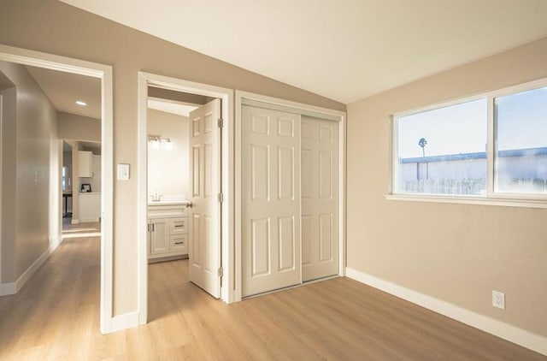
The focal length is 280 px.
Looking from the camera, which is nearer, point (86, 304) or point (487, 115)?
point (487, 115)

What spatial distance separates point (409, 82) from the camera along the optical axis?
9.84 ft

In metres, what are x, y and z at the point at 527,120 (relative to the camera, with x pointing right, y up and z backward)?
(2.02, 0.48, -2.21)

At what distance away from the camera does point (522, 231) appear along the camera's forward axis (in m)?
2.18

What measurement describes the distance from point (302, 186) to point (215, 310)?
5.65ft

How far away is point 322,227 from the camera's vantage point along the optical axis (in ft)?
12.1

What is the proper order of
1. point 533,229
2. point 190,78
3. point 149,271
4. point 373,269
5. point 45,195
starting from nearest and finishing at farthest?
1. point 533,229
2. point 190,78
3. point 373,269
4. point 149,271
5. point 45,195

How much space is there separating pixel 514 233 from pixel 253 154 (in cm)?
244

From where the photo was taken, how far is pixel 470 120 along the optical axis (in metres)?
2.57

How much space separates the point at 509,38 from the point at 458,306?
7.52 ft

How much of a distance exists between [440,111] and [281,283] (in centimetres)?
254

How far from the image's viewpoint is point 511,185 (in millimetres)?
2295

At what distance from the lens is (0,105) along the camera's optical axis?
315 centimetres

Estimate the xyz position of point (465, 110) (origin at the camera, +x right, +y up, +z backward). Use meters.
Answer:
(1.80, 0.66, -2.61)

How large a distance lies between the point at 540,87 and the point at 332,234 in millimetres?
2525

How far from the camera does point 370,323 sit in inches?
98.3

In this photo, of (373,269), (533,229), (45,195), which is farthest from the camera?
(45,195)

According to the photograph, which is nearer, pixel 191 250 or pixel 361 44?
pixel 361 44

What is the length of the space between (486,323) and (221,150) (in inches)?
114

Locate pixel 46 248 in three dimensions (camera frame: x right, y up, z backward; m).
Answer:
(-3.88, -1.16, -4.75)

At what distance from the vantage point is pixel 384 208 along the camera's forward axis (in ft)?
10.8

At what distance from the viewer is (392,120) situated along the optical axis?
10.7 feet

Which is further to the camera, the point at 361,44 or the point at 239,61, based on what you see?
the point at 239,61
